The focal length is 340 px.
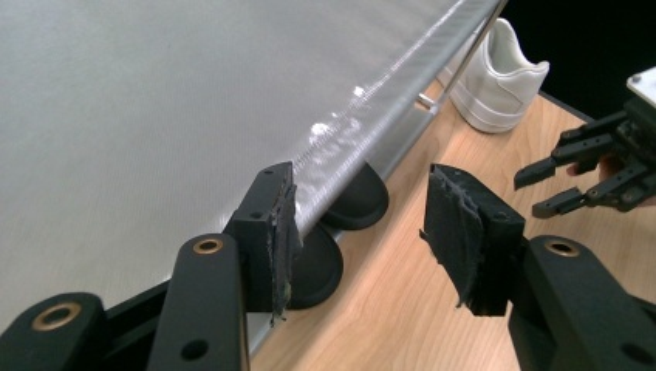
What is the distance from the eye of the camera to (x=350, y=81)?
0.204m

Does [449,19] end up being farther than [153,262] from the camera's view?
Yes

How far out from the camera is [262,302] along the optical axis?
3.11 inches

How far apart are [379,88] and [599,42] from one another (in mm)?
1147

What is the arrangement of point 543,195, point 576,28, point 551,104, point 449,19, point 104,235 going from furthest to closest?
1. point 576,28
2. point 551,104
3. point 543,195
4. point 449,19
5. point 104,235

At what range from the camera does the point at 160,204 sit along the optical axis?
14.9cm

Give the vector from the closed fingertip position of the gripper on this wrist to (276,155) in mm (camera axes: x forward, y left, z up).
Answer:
(60, 37, 22)

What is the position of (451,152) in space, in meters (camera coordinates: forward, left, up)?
(0.453, -0.169, 0.044)

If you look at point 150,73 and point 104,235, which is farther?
point 150,73

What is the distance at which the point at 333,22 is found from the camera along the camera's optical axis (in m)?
0.223

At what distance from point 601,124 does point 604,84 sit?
945mm

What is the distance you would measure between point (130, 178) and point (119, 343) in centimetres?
10.8

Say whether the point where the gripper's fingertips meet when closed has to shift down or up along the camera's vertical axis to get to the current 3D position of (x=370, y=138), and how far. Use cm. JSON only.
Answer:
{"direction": "up", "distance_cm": 3.0}

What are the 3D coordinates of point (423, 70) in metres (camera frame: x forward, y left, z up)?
(0.210, -0.061, 0.072)

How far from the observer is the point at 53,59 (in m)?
0.167

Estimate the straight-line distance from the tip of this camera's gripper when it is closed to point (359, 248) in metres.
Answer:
0.254

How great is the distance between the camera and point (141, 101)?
169 mm

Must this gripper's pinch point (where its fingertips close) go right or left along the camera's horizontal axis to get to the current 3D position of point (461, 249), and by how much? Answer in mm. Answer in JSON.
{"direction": "right", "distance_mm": 23}

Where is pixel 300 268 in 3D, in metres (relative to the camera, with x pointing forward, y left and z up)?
(0.298, 0.023, -0.074)

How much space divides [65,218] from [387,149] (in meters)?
0.351

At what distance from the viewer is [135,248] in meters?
0.138

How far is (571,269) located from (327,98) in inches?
6.11

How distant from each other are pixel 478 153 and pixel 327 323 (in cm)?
30.8

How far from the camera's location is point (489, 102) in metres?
0.443

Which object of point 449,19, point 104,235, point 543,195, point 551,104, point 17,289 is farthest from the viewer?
point 551,104

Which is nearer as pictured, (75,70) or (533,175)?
(75,70)

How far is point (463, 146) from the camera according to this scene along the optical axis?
462mm
